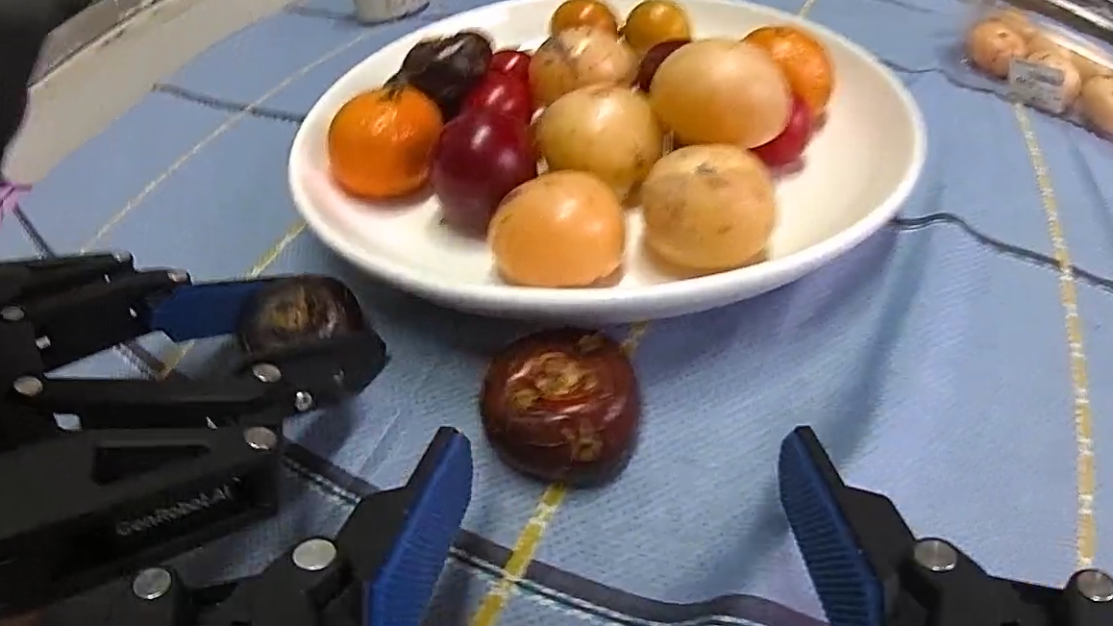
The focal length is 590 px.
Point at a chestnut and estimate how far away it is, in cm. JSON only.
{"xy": [560, 406], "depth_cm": 14.1}
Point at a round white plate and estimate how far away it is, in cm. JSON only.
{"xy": [864, 159], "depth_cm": 21.8}
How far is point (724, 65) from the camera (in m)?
0.187
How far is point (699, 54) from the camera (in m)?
0.190
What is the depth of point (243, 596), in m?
0.066
